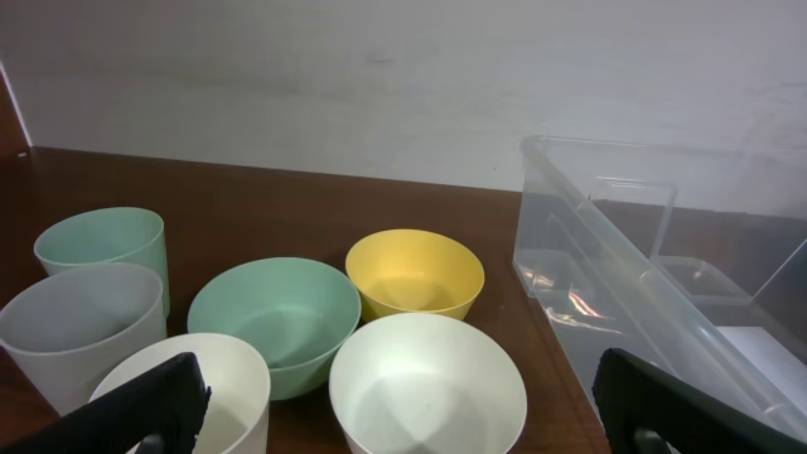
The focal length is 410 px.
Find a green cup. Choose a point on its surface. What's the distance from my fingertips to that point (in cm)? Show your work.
Where the fingertips would meet: at (400, 373), depth ≈ 9.5 cm
Green cup: at (107, 235), depth ≈ 30.9 cm
Forward = object depth − fingertip depth = 30.9 − 9.5 = 21.4 cm
Right of the fingertips ≈ -22.5 cm
Down from the fingertips ≈ -2.8 cm
Distance = √(forward² + right² + down²) = √(21.4² + (-22.5)² + (-2.8)²) = 31.2 cm
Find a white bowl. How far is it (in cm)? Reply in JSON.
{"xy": [430, 395], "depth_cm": 28.7}
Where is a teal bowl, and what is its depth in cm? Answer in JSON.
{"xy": [281, 303], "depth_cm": 34.8}
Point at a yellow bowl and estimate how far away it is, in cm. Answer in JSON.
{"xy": [416, 273], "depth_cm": 40.9}
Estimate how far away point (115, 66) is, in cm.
55.1
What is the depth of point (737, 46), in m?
0.526
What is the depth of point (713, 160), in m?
0.430
